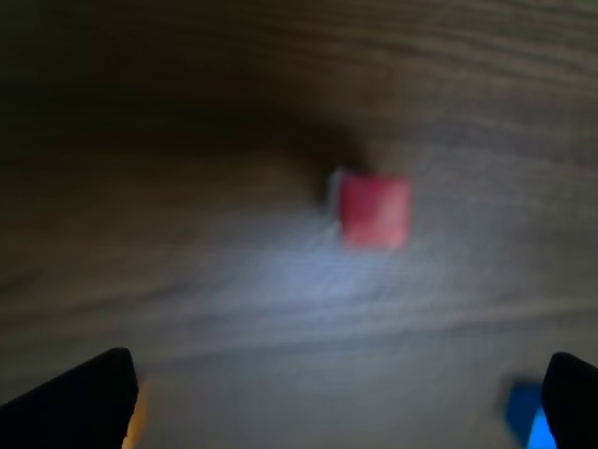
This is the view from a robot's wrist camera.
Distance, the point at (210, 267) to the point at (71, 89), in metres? about 0.104 metres
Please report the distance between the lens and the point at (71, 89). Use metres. about 0.202 metres
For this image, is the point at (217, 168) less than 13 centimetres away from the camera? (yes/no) no
